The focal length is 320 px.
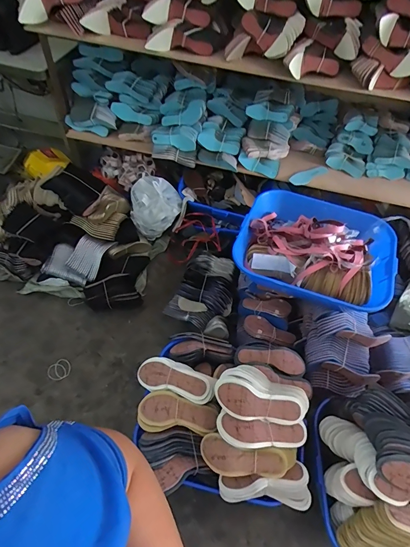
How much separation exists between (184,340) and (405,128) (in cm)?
161.4

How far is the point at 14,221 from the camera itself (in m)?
1.635

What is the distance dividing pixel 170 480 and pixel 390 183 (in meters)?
1.659

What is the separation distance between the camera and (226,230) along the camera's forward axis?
1.873m

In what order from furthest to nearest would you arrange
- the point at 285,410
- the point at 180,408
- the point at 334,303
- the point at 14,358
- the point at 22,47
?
the point at 22,47
the point at 14,358
the point at 334,303
the point at 180,408
the point at 285,410

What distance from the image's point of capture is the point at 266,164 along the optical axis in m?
1.640

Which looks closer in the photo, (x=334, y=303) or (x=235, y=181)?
(x=334, y=303)

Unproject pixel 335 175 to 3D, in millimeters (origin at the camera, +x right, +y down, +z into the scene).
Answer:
(689, -519, 1715)

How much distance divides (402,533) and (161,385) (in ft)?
2.628

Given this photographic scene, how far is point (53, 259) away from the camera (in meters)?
1.621

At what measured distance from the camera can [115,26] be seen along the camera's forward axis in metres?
1.445

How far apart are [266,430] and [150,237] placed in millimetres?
1282

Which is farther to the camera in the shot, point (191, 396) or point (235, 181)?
point (235, 181)

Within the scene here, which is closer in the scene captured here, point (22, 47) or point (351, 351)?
point (351, 351)

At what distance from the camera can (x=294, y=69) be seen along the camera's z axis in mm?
1224

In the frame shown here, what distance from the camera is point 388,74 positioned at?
4.013 ft

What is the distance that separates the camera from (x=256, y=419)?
0.962 metres

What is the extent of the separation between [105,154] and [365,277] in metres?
1.638

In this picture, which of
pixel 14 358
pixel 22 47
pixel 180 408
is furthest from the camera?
pixel 22 47

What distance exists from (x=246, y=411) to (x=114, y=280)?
37.47 inches

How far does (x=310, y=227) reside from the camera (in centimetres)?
139.0

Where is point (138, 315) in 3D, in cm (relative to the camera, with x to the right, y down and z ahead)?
(-34.5, 21.8, 169.1)

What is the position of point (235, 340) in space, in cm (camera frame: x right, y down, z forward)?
(15.1, 32.6, 158.8)
